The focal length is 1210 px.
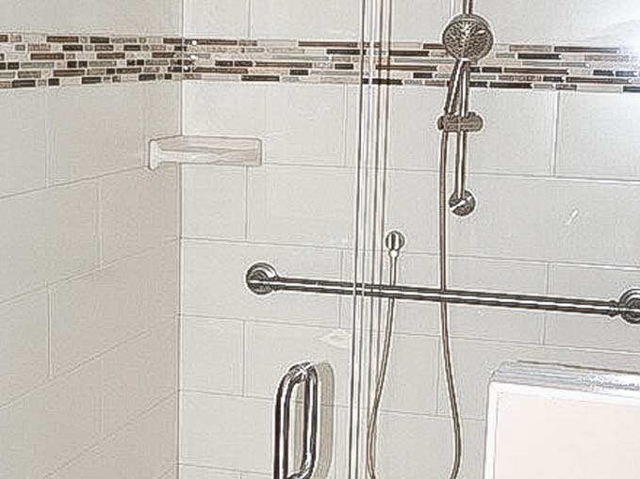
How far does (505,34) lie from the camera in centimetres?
223

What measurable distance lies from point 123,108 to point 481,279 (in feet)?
2.48

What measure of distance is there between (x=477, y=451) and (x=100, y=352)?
74 cm

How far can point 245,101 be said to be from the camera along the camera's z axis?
2.44m

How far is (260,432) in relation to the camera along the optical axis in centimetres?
250

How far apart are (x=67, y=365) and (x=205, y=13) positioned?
774 millimetres

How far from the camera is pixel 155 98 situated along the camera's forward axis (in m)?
2.38

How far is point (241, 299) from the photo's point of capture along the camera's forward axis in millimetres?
2490

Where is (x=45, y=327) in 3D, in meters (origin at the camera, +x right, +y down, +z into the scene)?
(-0.47, 0.15, 2.05)

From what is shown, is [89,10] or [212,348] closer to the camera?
[89,10]

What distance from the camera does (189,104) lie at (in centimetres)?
245

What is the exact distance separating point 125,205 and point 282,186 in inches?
13.1

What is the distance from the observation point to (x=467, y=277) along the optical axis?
91.9 inches

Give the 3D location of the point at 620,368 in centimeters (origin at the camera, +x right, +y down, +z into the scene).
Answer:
(55, 23, 222)

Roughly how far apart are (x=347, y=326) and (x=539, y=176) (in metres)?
0.49

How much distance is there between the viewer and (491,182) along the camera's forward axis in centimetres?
229

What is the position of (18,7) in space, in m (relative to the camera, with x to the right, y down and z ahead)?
(-0.47, -0.36, 1.88)

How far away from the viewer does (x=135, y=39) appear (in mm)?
2290

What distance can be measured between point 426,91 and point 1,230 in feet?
2.81
